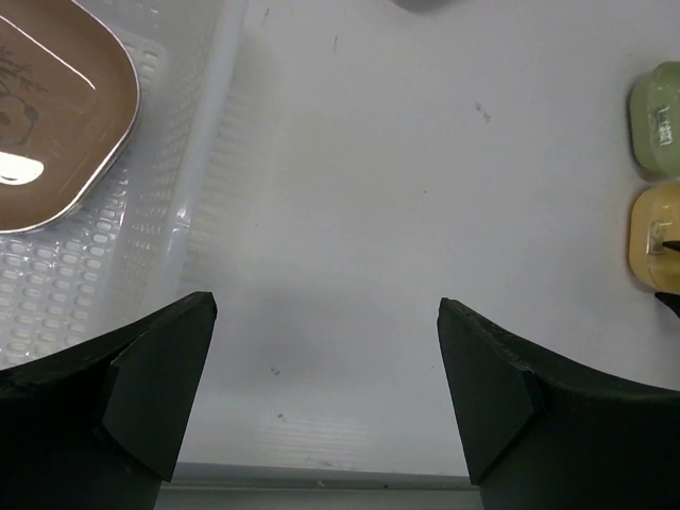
### What is the depth value of the spot at column 403, row 177 (cm)? No need to be exact. Leave out the unit.
40

### What's the range from the camera to the spot at column 90, row 136 (cm)? No need to be exact. Leave out the unit.
24

### How far apart, point to point, are the spot at column 515, row 349 and the spot at column 123, row 209 (cm)? No need to be exact. Leave out the unit.
30

